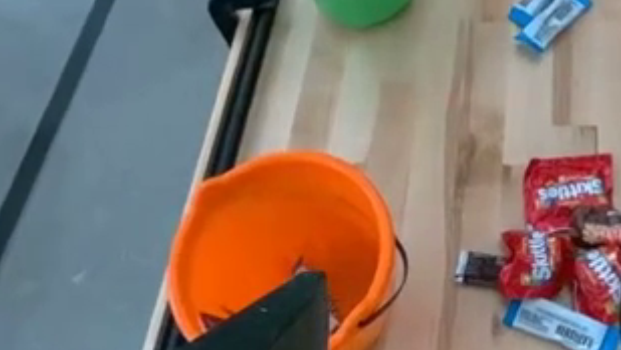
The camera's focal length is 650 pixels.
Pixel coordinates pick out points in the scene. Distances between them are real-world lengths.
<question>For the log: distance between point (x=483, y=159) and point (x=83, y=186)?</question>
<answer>~1.485 m</answer>
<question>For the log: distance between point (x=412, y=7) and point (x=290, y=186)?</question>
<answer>~0.302 m</answer>
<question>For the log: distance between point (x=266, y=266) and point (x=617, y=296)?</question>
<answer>~0.295 m</answer>
